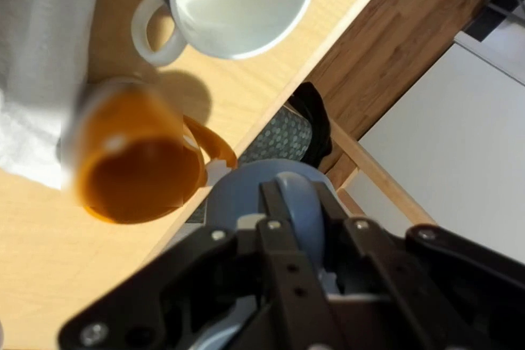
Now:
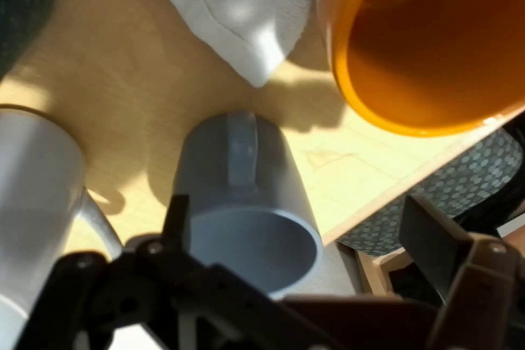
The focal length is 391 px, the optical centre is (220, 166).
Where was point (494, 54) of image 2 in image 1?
[174, 170]
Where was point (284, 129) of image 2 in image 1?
hidden
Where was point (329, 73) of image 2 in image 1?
hidden
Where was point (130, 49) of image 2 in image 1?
out of view
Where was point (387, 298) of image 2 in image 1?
on the gripper
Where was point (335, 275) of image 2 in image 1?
hidden
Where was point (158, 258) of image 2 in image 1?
on the gripper
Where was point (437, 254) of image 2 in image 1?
on the gripper
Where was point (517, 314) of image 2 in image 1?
on the gripper
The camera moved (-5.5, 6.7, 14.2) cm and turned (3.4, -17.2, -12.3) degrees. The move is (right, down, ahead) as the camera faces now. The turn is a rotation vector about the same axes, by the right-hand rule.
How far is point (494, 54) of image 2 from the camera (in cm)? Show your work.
In image 1: (174, 170)
Lens distortion: small
With the camera's turn undone = (174, 170) rotated by (-3.4, 17.2, 12.3) degrees = (289, 196)
Shift in x = 289 − 494 = -205 px
Pixels from centre = 289 − 220 = 69 px
Depth = (focal length × move right − pixels from centre × move ahead) / shift = (391 × (-5.5) − 69 × 14.2) / (-205) = (-2150.5 − 979.8) / (-205) = -3130.3 / (-205) = 15.3 cm
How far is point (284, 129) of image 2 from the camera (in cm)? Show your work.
In image 1: hidden, so can't triangulate
Depth by eye ≈ 26.6 cm
